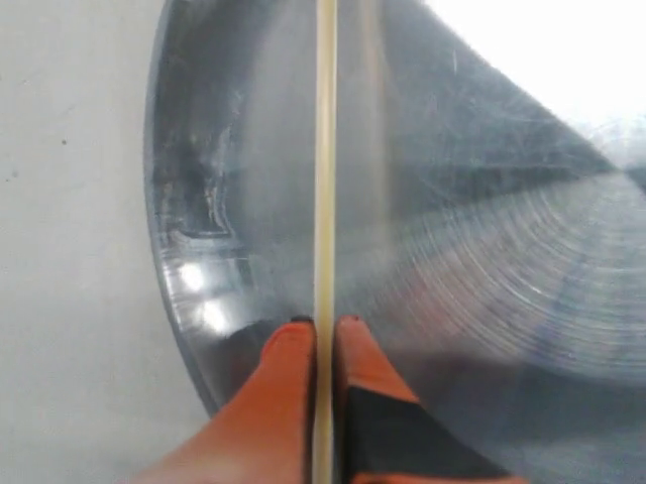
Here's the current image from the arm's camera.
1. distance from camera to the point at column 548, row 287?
about 12.1 centimetres
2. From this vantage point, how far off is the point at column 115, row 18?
about 16.9 centimetres
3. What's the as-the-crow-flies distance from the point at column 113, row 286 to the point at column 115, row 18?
about 9.2 centimetres
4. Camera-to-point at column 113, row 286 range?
about 17.5 centimetres
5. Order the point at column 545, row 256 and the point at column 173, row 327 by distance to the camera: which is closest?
the point at column 545, row 256
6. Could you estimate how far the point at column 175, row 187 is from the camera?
about 14.8 centimetres
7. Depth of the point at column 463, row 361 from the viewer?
about 12.9 centimetres
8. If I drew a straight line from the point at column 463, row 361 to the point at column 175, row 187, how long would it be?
about 9.4 centimetres
